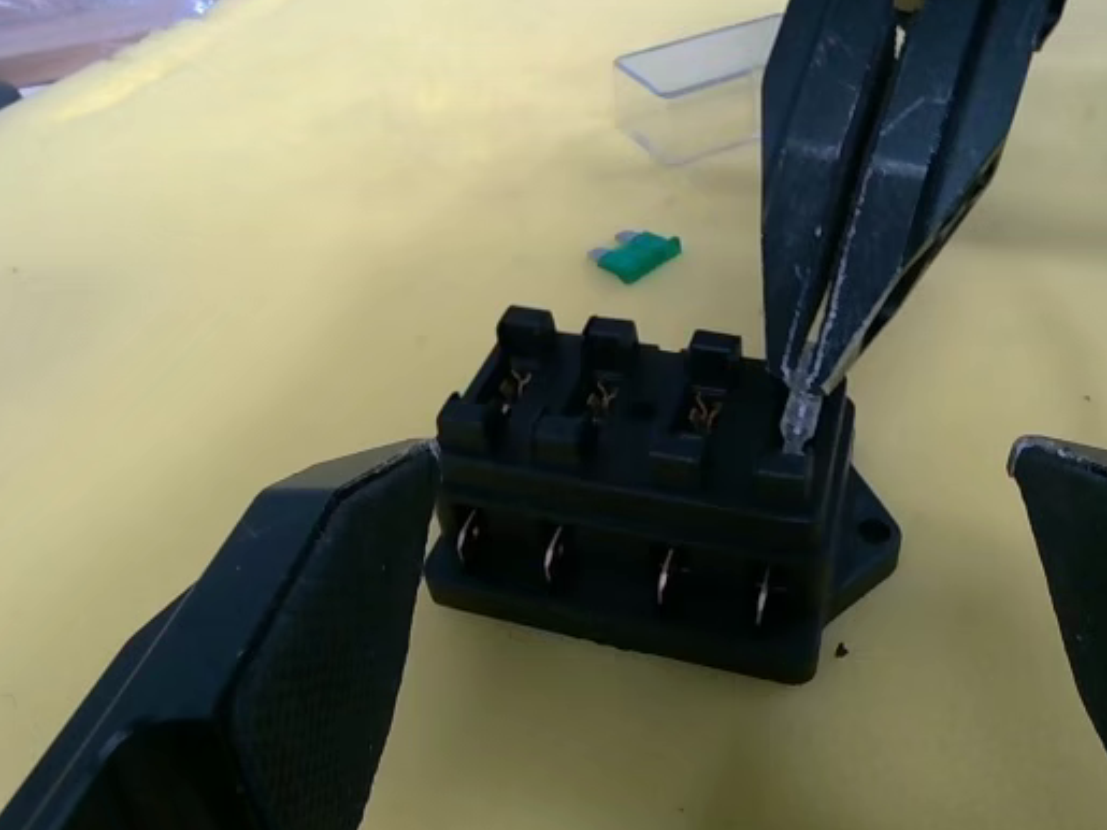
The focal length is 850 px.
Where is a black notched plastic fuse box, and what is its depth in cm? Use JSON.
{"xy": [654, 497], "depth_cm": 12.1}
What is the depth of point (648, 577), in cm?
13.3
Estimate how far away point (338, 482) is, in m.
0.08
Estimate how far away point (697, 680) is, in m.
0.13
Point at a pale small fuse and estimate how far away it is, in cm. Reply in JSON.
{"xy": [796, 416], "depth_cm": 11.9}
